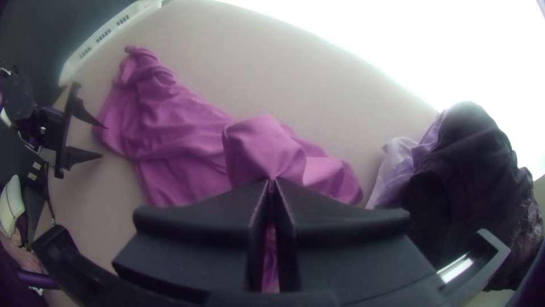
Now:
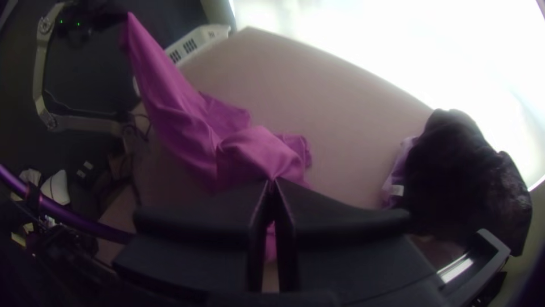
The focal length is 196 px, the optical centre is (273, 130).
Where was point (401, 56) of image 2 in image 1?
[374, 25]
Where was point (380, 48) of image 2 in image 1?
[346, 14]
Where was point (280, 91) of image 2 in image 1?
[201, 66]
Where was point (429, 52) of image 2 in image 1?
[414, 23]
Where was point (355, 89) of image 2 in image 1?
[311, 62]
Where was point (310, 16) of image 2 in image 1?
out of view
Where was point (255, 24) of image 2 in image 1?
out of view
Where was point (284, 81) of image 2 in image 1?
[209, 53]
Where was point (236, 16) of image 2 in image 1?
out of view
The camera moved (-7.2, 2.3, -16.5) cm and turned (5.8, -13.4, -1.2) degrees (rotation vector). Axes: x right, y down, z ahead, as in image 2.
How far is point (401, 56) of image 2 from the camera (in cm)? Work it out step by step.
In image 1: (374, 25)
Lens distortion: too large to triangulate
Depth ≈ 52.3 cm
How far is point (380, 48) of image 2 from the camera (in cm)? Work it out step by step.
In image 1: (346, 14)
Lens distortion: too large to triangulate
Depth ≈ 57.3 cm
